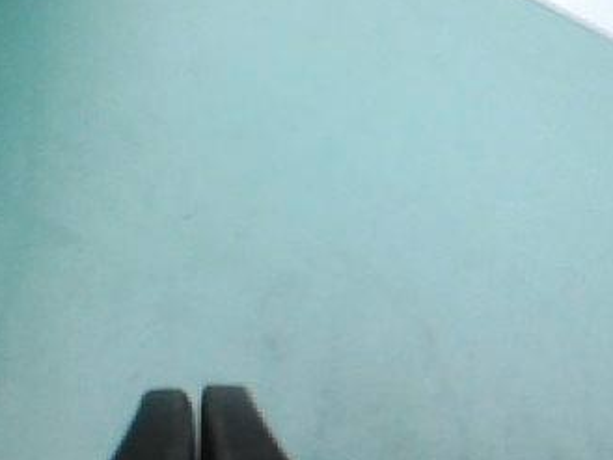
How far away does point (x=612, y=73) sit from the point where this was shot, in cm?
Point (x=612, y=73) sits about 61.0cm away.
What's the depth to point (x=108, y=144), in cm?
42.2cm or so.
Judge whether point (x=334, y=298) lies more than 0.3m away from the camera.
yes
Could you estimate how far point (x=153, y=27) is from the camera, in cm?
I'd say 45.7cm.
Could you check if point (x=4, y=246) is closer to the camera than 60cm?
yes
